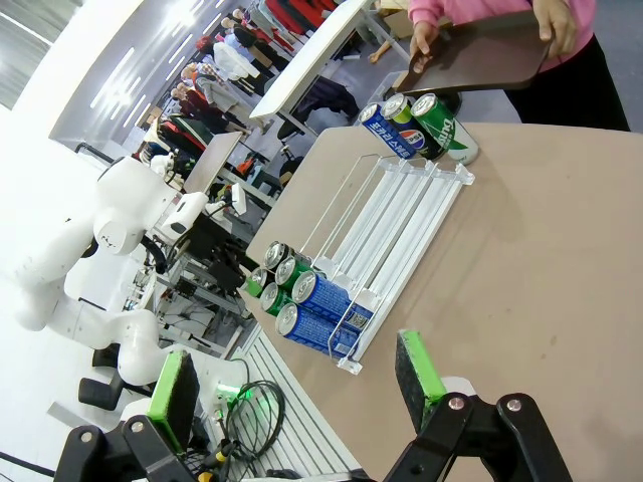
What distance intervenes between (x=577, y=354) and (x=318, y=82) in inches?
132.71

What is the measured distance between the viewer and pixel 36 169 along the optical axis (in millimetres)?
3142

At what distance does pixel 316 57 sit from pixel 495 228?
6.193 ft

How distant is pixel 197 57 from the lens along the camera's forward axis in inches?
173.46

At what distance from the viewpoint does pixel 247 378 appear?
106.7cm

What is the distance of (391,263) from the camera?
2.026 feet

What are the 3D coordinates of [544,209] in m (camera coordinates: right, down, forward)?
(0.305, -0.055, 0.437)

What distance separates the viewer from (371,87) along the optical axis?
328.7cm

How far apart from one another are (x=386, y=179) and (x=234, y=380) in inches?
28.97

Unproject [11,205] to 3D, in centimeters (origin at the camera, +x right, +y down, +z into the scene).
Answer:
(-322.4, -45.8, 277.7)

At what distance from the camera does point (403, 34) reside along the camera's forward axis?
10.385ft

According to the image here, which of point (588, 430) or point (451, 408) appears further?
point (588, 430)

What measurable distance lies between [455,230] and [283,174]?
97.76 inches

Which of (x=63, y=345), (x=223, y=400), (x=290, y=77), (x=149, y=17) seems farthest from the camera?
(x=149, y=17)

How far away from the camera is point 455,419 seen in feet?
0.301

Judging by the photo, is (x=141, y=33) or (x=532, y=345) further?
(x=141, y=33)

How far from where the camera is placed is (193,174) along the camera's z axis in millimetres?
3142
